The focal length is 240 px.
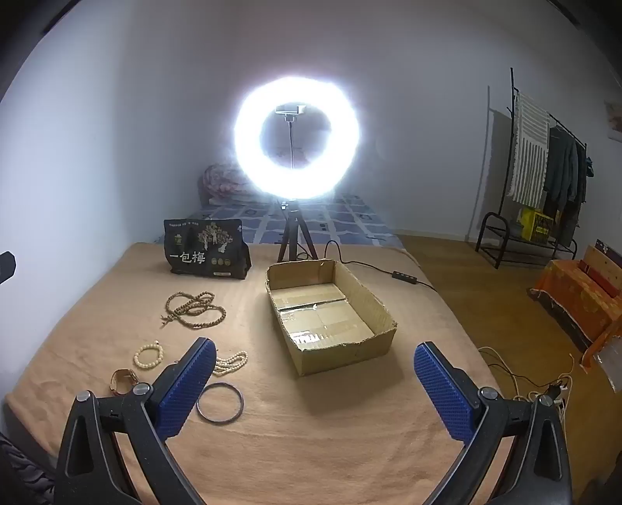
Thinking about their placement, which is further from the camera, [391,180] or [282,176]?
[391,180]

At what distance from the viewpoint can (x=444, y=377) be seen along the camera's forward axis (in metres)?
0.075

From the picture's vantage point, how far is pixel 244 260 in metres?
0.586

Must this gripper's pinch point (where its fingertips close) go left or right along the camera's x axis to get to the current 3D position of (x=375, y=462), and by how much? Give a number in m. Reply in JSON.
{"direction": "right", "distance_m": 0.077}

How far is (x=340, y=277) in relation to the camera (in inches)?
21.38

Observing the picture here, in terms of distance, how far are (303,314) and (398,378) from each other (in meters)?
0.220

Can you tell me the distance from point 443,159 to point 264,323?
194.6 cm

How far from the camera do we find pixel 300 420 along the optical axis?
0.275 metres

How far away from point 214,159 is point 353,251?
3.260 ft

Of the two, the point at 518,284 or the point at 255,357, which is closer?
the point at 255,357

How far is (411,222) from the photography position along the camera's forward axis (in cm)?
188.9

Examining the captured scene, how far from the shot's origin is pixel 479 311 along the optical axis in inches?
40.70

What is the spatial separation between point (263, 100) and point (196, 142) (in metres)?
0.935

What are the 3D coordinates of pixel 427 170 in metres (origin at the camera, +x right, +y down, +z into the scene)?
(0.936, -0.810, 1.669)

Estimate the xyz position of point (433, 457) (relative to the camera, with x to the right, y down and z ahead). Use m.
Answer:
(0.160, 0.250, 0.212)

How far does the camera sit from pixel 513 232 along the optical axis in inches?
56.99

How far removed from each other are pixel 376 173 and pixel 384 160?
0.429ft

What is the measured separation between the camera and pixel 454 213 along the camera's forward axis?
1844mm

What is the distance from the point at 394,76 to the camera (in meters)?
1.293

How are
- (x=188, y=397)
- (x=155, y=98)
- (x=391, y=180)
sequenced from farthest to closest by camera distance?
(x=391, y=180), (x=155, y=98), (x=188, y=397)

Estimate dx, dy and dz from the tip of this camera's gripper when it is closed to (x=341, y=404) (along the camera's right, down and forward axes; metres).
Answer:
(0.039, 0.155, 0.170)

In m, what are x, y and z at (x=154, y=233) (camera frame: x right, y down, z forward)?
(-0.674, -0.155, 0.851)

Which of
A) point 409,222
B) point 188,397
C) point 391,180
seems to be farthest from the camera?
point 409,222

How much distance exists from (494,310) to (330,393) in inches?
47.96

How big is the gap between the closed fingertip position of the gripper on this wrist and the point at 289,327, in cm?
31.3

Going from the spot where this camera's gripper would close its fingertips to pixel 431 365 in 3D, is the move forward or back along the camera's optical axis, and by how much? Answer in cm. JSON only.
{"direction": "back", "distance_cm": 4.3}

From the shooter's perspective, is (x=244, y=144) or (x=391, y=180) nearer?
(x=244, y=144)
